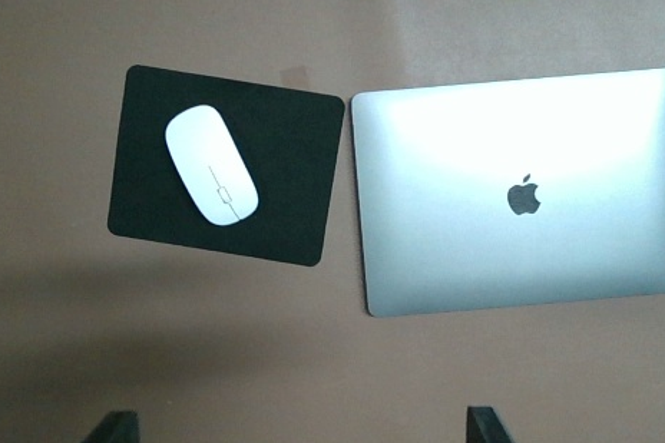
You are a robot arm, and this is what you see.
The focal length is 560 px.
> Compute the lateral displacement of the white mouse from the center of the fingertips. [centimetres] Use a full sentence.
Compared with the fingertips, the white mouse sits off to the side by 10.3 cm to the left.
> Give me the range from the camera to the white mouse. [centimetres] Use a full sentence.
The estimated depth of the white mouse from the camera is 50.4 cm.
